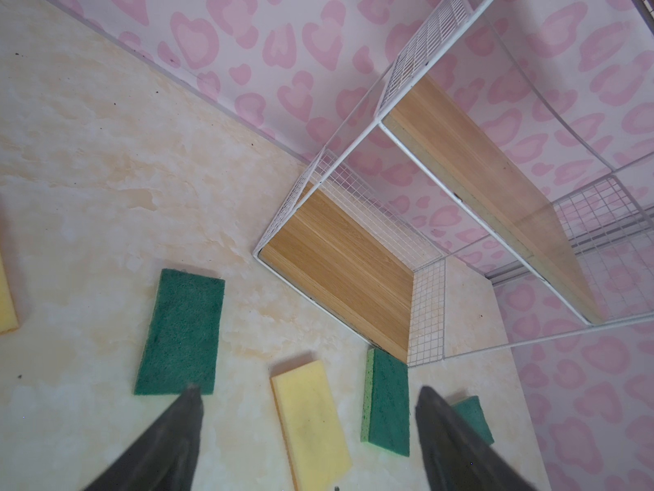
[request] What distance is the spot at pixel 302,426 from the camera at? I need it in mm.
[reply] Around 303 mm.
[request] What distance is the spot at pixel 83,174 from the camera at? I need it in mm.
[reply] Around 290 mm.
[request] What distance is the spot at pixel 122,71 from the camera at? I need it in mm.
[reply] Around 378 mm.
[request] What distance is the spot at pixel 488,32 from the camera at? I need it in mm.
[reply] Around 409 mm.
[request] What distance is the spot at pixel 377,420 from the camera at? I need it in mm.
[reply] Around 367 mm.
